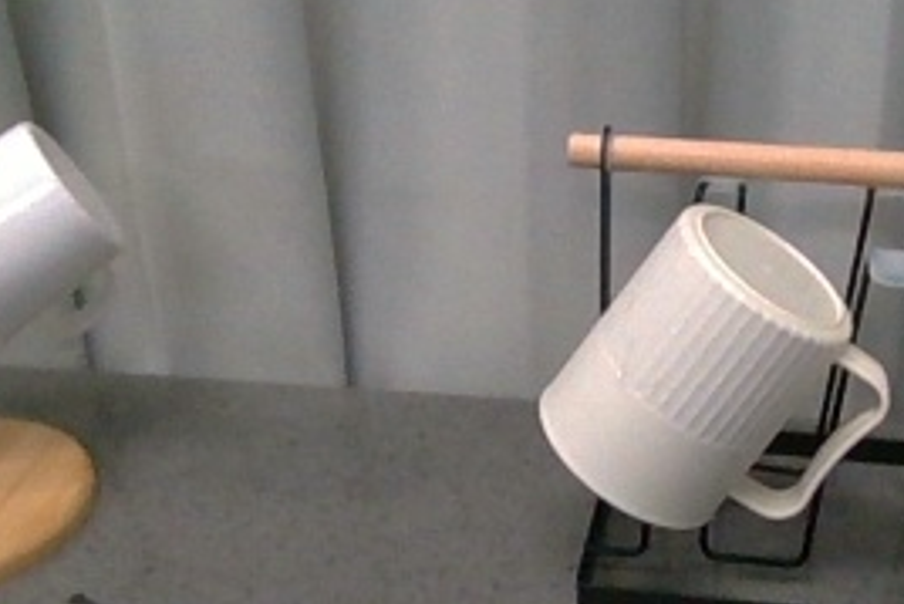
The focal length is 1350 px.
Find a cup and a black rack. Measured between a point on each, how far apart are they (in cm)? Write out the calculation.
Cup: pixel (723, 332), depth ≈ 45.7 cm
Black rack: pixel (888, 561), depth ≈ 56.4 cm
Gap in the image plane ≈ 12.0 cm
Depth gap = 56.4 - 45.7 = 10.7 cm
Distance = √(gap in the image plane² + depth gap²) = √(12.0² + 10.7²) = 16.1 cm
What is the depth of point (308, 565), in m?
0.568
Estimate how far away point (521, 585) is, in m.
0.557
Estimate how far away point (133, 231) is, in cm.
65.6
